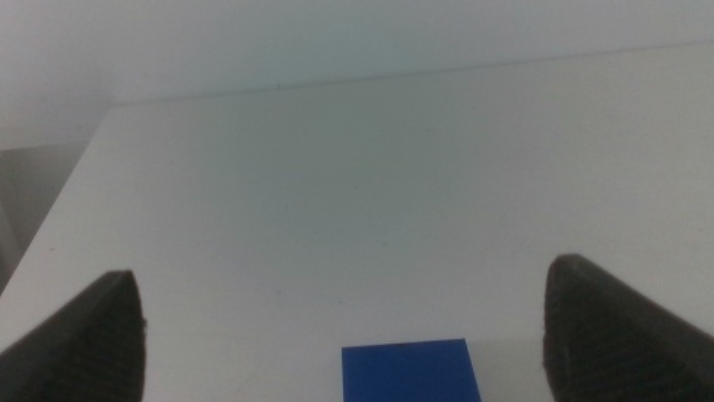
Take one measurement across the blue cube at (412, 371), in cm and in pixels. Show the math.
True size: about 5.1 cm
Opposite edges: (342, 371), (473, 371)
Apparent size = 473 - 342 = 131 px
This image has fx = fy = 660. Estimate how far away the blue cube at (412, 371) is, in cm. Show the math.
Depth = focal length * true size / apparent size = 660 * 5.1 / 131 = 25.7 cm
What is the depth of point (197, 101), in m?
0.638
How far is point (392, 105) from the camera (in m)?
0.580
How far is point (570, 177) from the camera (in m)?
0.453
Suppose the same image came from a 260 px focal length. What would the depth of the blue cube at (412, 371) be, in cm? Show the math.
Depth = focal length * true size / apparent size = 260 * 5.1 / 131 = 10.1 cm
